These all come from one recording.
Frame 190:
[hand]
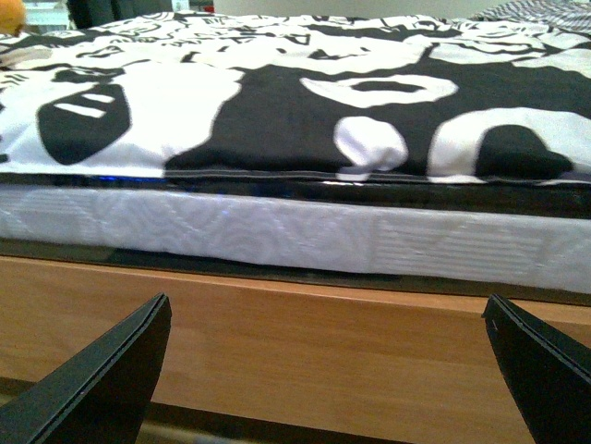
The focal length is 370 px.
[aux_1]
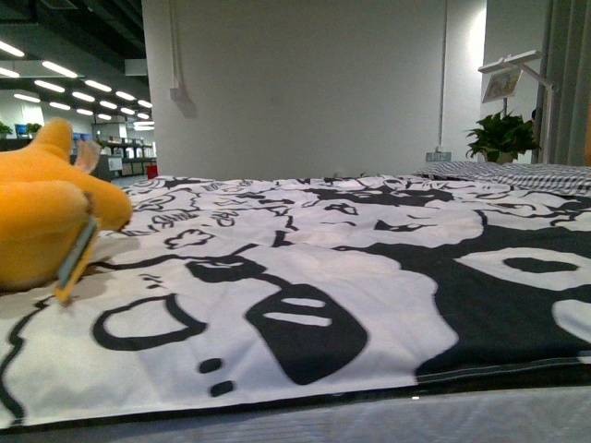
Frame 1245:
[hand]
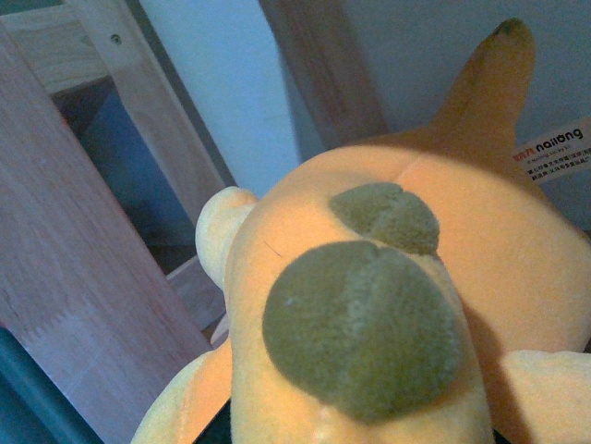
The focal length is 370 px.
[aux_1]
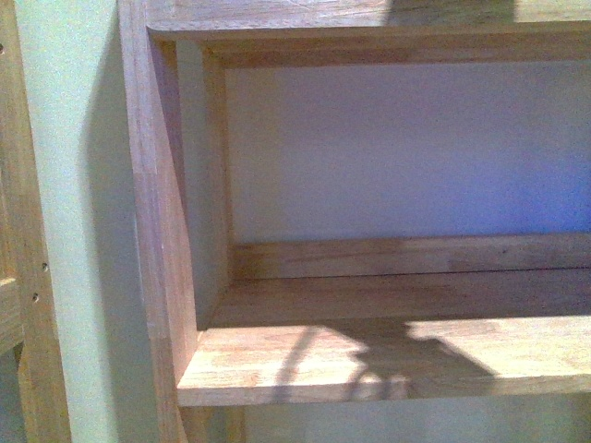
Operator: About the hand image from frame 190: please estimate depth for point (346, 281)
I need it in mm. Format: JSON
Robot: {"answer_mm": 254}
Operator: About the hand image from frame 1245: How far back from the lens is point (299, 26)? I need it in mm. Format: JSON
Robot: {"answer_mm": 267}
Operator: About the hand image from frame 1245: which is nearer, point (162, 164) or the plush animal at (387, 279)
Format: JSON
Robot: {"answer": "plush animal at (387, 279)"}
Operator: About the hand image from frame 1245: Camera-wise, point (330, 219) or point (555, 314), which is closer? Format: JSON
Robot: {"answer": "point (330, 219)"}
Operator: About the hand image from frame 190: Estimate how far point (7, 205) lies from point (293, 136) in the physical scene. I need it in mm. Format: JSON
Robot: {"answer_mm": 227}
